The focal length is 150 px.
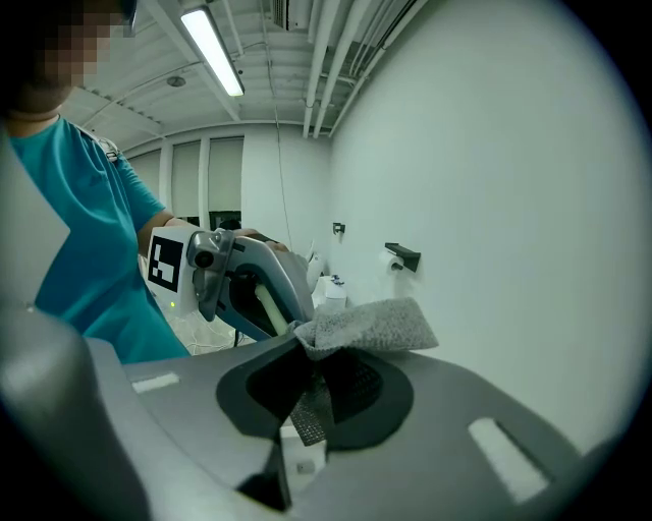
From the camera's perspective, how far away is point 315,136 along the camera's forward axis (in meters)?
2.234

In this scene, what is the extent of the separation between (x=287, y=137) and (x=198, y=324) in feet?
10.234

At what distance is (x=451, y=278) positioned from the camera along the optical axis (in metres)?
0.462

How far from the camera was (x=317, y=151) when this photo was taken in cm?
240.7

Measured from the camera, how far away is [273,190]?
2.537 meters

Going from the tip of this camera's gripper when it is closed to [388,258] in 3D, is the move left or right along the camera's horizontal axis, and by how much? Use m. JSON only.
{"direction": "right", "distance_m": 0.319}

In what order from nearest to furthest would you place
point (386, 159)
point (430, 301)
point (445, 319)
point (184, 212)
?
point (445, 319), point (430, 301), point (386, 159), point (184, 212)

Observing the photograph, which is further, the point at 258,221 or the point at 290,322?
the point at 258,221

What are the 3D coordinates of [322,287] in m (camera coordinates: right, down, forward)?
(-0.002, 0.267, 1.327)

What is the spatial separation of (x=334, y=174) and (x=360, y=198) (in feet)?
3.850

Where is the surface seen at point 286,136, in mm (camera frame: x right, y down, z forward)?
(-631, -2118, 2277)

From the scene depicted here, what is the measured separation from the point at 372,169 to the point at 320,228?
5.895 ft

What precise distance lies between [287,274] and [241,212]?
9.633ft

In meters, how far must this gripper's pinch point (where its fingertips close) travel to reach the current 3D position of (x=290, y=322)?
0.025

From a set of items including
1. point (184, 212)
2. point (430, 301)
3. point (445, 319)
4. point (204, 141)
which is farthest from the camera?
point (184, 212)

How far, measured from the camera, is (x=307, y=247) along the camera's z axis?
2888 millimetres

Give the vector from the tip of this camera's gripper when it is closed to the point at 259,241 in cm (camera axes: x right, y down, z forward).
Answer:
(-5.2, -6.7, 3.0)

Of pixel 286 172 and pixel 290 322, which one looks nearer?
pixel 290 322

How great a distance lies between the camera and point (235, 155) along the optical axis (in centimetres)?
230.5

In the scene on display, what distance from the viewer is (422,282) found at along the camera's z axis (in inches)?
24.10

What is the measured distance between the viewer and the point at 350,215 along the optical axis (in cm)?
152.7

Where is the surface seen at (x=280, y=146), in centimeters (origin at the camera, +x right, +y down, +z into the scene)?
(-73.6, -195.0, 231.8)

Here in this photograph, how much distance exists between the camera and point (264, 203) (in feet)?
8.456

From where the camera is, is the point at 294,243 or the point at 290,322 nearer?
the point at 290,322

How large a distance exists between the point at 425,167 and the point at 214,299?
84.3 cm

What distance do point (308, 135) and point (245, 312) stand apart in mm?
3072

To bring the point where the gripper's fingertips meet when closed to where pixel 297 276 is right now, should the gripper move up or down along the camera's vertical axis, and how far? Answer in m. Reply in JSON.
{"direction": "up", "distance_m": 0.035}
